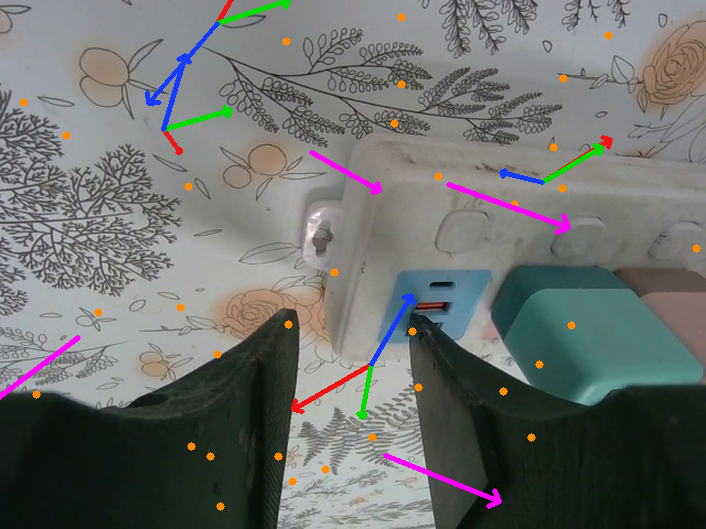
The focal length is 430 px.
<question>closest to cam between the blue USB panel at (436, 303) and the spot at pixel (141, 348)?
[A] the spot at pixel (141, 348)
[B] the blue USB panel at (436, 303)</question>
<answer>[B]</answer>
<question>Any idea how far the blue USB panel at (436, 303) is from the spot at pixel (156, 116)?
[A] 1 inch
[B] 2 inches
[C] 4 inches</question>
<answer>[C]</answer>
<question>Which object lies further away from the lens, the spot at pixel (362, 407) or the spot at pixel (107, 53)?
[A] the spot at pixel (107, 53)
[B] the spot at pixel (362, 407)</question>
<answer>[B]</answer>
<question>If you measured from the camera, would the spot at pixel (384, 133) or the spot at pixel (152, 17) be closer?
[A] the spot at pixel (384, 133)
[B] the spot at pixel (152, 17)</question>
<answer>[B]</answer>
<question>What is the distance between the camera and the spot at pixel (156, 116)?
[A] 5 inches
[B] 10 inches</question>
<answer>[A]</answer>
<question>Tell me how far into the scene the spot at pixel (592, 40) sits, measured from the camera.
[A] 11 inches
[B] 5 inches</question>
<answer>[B]</answer>
